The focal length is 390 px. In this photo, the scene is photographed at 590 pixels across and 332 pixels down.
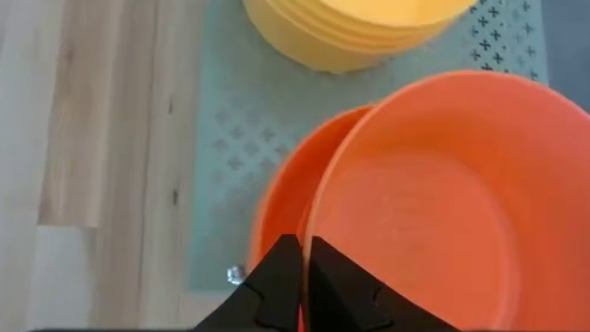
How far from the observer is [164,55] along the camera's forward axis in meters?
0.339

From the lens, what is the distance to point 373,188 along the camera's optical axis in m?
0.150

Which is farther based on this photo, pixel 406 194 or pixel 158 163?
pixel 158 163

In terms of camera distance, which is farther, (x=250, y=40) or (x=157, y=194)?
(x=250, y=40)

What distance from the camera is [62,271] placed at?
0.275m

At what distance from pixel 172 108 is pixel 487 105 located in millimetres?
257

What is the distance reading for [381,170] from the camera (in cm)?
15.2

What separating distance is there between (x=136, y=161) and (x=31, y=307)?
133 mm

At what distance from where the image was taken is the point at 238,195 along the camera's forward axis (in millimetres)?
329

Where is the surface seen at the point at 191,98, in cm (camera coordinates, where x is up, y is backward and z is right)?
(5.9, -33.7, -9.1)

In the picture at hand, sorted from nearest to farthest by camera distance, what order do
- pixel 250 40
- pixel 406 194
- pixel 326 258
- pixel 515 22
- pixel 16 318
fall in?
pixel 326 258, pixel 406 194, pixel 16 318, pixel 250 40, pixel 515 22

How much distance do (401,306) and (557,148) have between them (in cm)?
11.4

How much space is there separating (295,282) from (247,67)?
1.012ft

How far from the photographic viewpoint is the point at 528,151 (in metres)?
0.151

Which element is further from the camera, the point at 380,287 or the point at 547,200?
the point at 547,200

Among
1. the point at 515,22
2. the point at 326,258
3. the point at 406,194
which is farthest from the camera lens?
the point at 515,22

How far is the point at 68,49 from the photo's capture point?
31.6 centimetres

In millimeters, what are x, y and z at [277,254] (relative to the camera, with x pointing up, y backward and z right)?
(-21, -90, -4)

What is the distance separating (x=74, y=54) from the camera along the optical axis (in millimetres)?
316

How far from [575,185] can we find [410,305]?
0.117 metres

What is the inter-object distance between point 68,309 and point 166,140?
0.151 meters

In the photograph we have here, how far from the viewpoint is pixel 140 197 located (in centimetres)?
30.5

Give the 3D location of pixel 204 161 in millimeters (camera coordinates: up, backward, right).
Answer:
(3, -327, -77)
